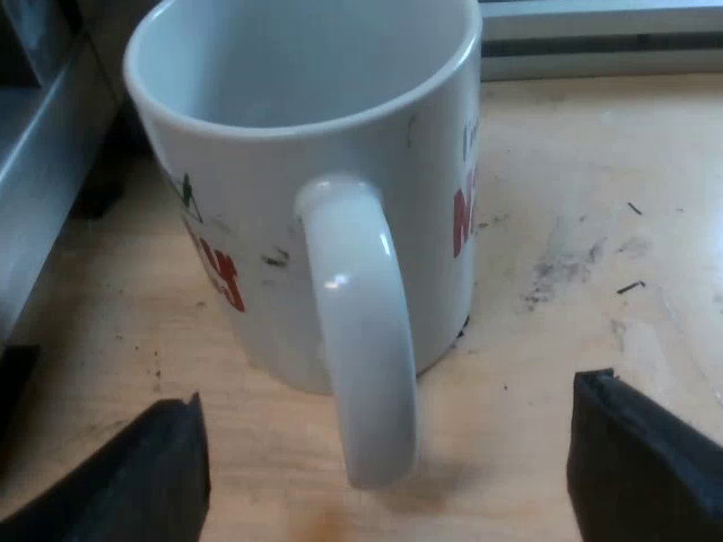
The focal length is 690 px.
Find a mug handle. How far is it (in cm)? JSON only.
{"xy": [363, 311], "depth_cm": 12.9}
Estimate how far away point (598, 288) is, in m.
0.224
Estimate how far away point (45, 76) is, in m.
0.237
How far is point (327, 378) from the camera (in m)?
0.199
